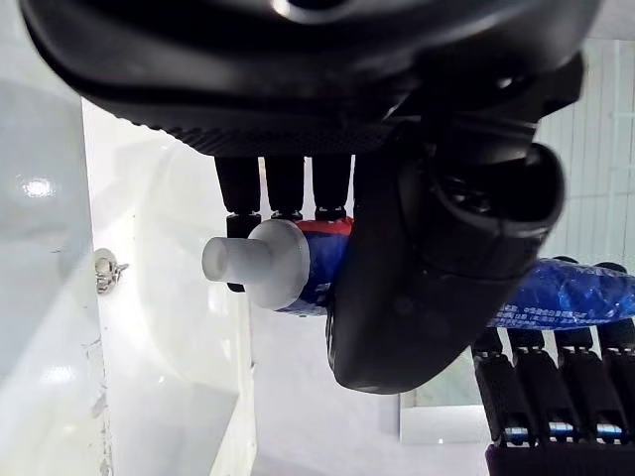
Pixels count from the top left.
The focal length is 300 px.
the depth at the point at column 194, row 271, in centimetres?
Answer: about 44.7 centimetres
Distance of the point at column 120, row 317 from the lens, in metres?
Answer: about 0.382 metres
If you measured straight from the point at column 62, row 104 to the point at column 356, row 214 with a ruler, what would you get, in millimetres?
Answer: about 160 millimetres
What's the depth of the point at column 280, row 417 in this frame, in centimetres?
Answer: about 60.0 centimetres
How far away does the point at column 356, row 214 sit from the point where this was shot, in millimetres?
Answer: about 75 millimetres
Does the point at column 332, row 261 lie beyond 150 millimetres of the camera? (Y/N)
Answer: N
